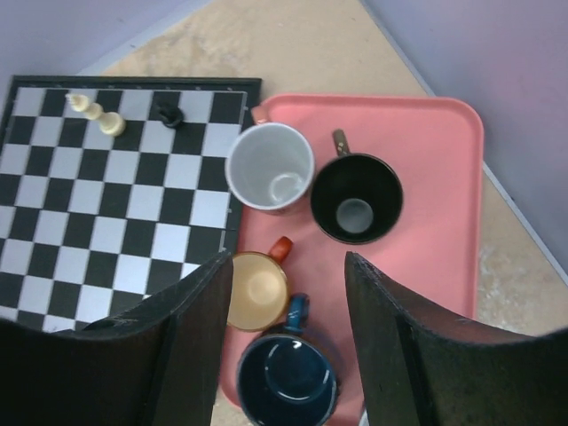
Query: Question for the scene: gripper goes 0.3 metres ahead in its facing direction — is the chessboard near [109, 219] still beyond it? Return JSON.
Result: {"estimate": false}
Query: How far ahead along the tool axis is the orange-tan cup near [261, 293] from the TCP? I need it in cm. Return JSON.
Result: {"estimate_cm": 5.2}
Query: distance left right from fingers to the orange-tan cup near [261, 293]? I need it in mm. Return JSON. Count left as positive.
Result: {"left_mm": 23}
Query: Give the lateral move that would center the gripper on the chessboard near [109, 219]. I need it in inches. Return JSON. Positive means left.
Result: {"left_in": 7.3}
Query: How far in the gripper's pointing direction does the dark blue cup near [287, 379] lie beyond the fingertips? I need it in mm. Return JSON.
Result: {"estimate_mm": 7}
